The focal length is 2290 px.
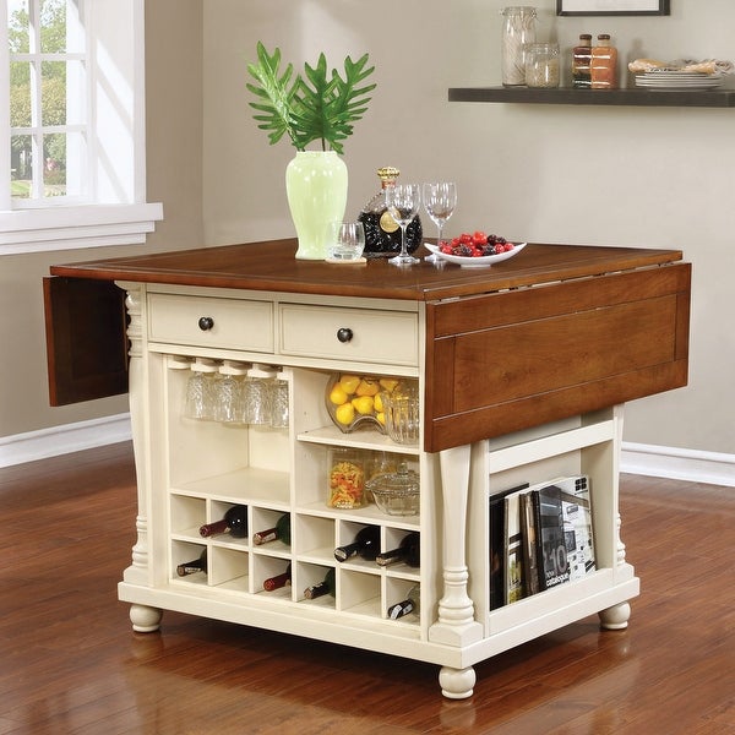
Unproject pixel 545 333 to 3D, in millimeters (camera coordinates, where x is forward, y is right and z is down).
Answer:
(4802, 374, -71)

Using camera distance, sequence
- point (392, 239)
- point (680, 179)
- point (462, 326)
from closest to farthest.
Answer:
1. point (462, 326)
2. point (392, 239)
3. point (680, 179)

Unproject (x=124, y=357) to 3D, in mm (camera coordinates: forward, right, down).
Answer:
(5403, -575, -25)

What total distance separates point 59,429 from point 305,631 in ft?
12.2

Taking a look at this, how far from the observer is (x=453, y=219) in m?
8.47

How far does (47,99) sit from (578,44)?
80.2 inches

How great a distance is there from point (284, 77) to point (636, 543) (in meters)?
2.03

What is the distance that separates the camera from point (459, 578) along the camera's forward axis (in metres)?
4.65

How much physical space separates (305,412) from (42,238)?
3503 millimetres

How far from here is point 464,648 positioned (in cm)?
463

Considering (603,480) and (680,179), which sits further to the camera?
(680,179)

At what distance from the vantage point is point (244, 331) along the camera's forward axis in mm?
4910

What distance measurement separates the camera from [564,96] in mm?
7721

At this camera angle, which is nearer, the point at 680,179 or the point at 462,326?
the point at 462,326

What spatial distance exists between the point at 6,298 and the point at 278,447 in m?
2.89

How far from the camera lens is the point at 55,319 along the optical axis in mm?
5188

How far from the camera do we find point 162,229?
9.12 m

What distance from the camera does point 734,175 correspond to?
24.7 ft

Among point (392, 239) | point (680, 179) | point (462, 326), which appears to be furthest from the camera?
point (680, 179)

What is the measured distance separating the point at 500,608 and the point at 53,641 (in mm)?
1108

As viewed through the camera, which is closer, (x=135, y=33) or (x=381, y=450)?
(x=381, y=450)

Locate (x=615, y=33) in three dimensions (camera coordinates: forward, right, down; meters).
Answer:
(7.75, 0.84, -1.13)

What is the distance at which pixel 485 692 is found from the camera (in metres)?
4.77
